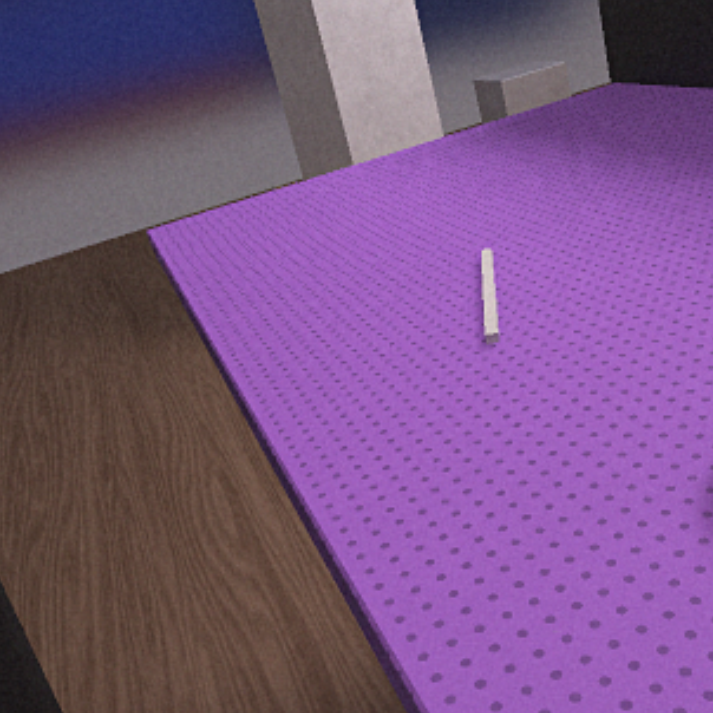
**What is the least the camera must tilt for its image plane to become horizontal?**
66°.

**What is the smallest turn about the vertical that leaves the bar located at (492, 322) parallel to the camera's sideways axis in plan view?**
83°.

